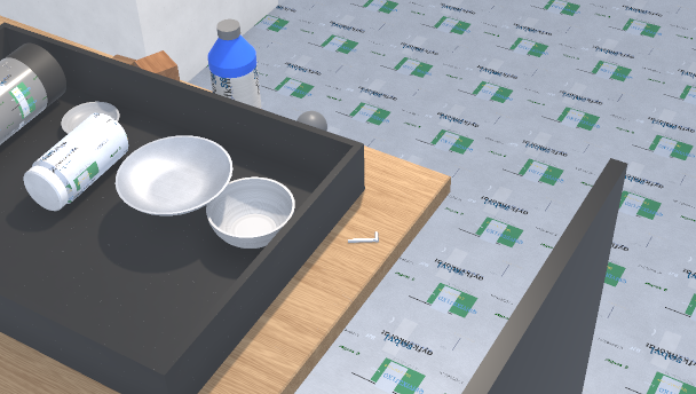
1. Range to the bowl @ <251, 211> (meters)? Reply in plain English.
About 1.27 meters from the camera.
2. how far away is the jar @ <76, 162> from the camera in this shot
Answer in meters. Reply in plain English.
About 1.27 meters from the camera.
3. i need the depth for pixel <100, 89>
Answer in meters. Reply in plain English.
Looks like 1.45 meters.
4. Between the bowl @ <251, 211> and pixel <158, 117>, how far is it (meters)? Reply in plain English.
Estimated: 0.24 meters.
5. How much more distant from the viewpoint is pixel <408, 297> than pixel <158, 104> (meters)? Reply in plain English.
by 0.78 meters
